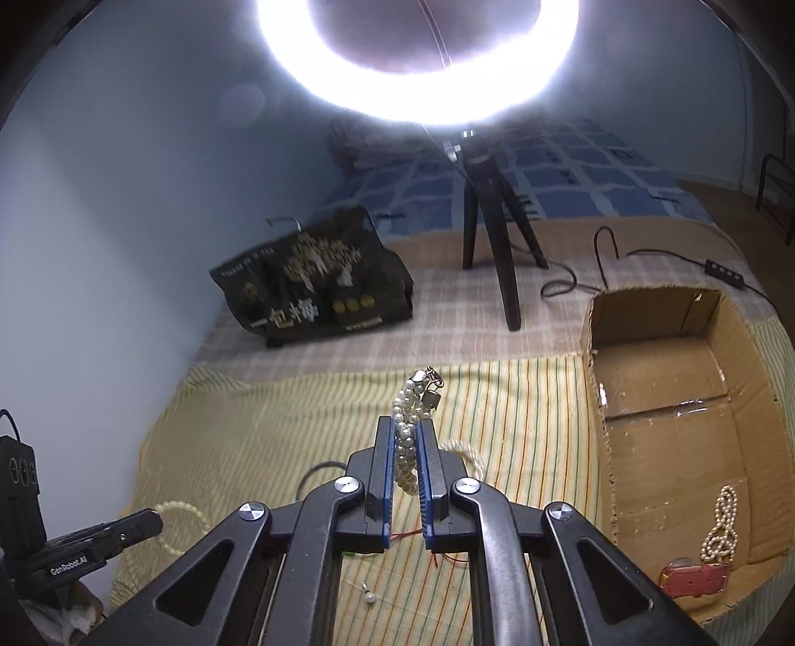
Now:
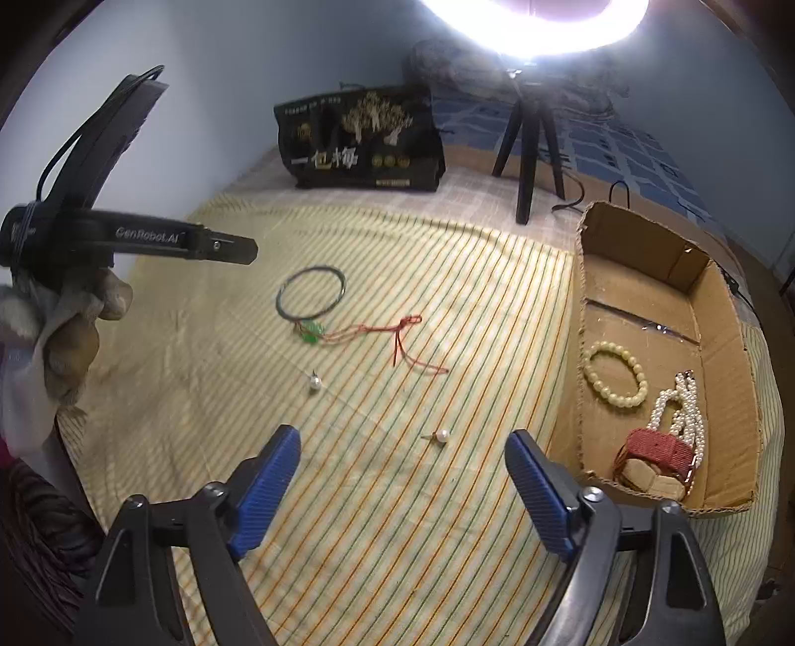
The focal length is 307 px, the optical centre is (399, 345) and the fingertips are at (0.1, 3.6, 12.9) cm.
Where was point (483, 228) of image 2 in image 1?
[479, 366]
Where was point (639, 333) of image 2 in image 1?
[668, 425]
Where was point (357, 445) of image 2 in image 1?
[427, 639]
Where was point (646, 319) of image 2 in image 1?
[673, 405]
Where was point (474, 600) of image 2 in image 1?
out of view
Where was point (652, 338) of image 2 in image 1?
[681, 423]
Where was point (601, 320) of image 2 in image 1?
[628, 434]
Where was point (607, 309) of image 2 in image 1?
[632, 417]
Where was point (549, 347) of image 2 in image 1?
[582, 494]
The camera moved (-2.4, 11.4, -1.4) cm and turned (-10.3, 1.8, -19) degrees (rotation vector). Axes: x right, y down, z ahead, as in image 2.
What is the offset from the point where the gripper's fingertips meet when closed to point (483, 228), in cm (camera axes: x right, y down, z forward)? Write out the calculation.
Same point in image 1: (479, 366)
Lens distortion: too large to triangulate
Depth by eye ≈ 29.8 cm
Right of the camera ≈ 8.8 cm
Down from the camera ≈ -12.3 cm
Offset = (right, down, depth) - fingertips = (8.8, -12.3, 29.8) - (0.1, 3.6, 12.9) = (8.7, -15.9, 16.9) cm
Between the fingers? no
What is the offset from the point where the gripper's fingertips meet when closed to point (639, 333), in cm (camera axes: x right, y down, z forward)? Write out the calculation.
Same point in image 1: (668, 425)
Lens distortion: too large to triangulate
Depth by eye ≈ 21.1 cm
Right of the camera ≈ 21.3 cm
Down from the camera ≈ -1.1 cm
Offset = (right, down, depth) - fingertips = (21.3, -1.1, 21.1) - (0.1, 3.6, 12.9) = (21.2, -4.7, 8.2) cm
Between the fingers? no
